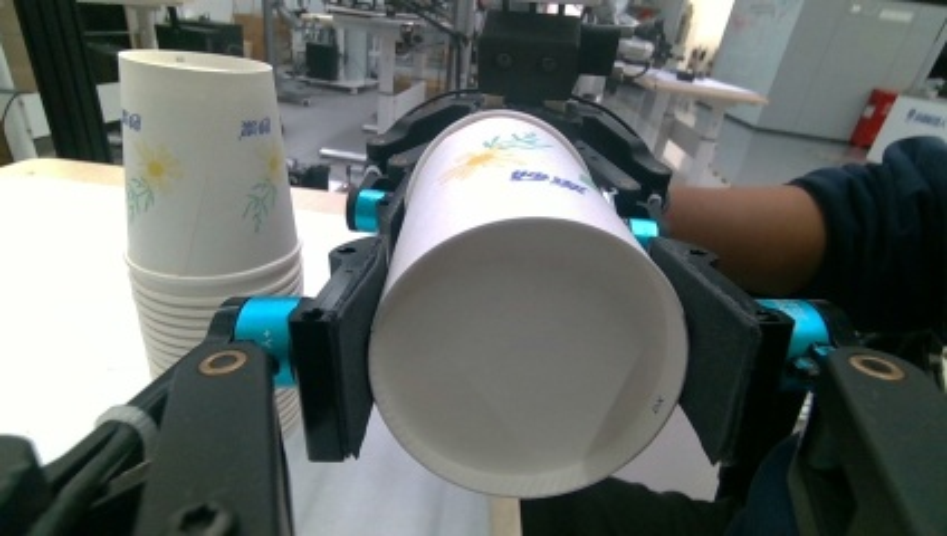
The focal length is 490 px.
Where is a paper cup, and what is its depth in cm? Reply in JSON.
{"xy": [211, 226], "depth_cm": 19.0}
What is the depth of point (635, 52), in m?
2.57
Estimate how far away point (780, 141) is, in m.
4.61
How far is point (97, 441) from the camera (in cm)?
6.1
